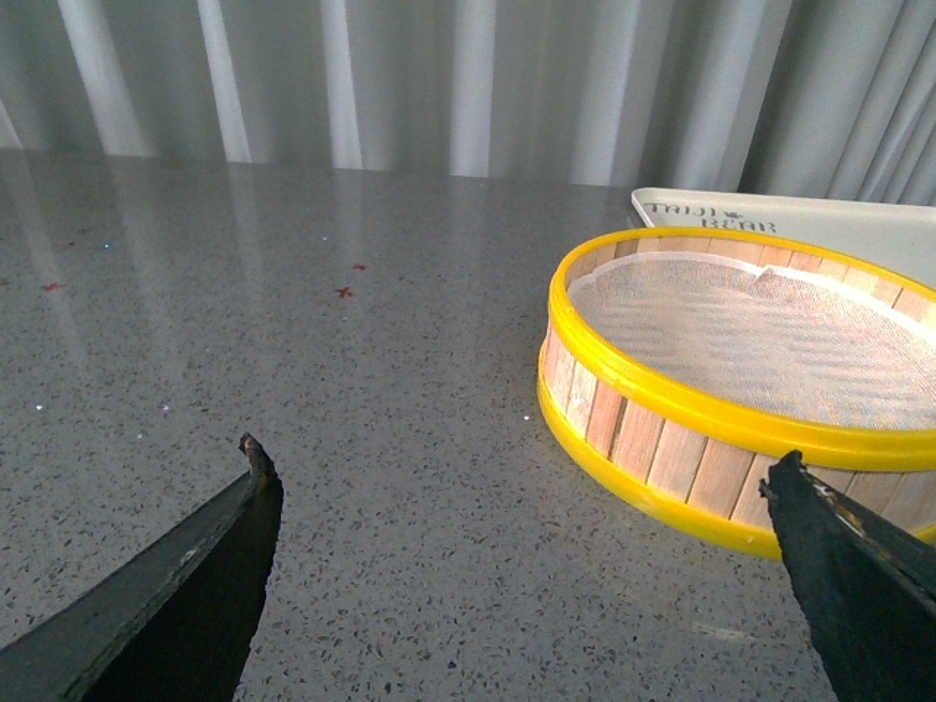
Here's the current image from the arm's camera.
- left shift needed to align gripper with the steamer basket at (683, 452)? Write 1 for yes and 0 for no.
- 0
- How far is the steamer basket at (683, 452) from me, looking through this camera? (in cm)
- ~23.7 centimeters
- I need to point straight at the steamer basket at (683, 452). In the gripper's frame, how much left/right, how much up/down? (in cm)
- 7.9 centimeters right; 8.2 centimeters down
